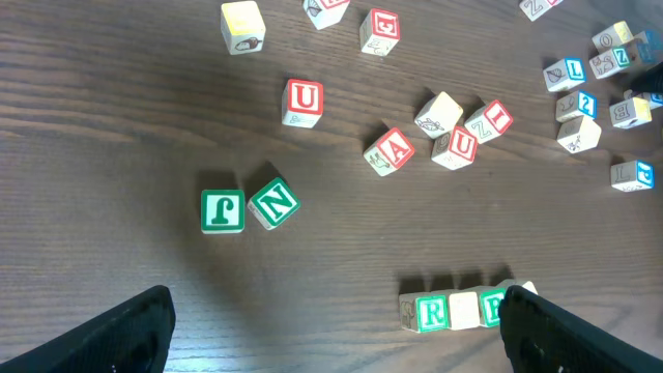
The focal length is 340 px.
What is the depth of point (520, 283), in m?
0.359
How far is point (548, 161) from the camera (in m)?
0.411
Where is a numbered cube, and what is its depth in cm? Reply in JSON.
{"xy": [380, 26], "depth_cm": 32.9}
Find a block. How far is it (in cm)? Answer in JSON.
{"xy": [275, 203], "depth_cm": 26.1}
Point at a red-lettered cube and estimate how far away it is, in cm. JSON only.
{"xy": [303, 102], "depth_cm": 28.6}
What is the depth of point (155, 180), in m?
0.264
